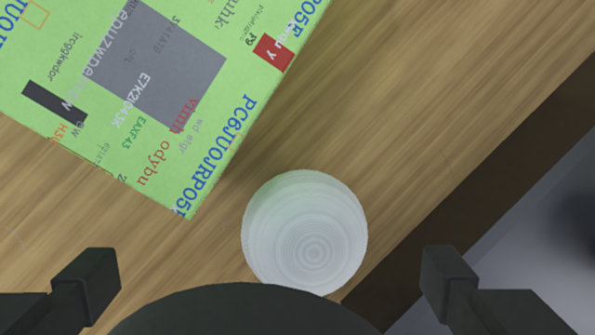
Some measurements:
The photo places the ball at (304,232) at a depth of 13.6 centimetres.
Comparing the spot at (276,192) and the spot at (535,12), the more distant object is the spot at (535,12).
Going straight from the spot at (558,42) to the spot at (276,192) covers 17.9 centimetres.
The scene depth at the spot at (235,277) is 19.2 centimetres.
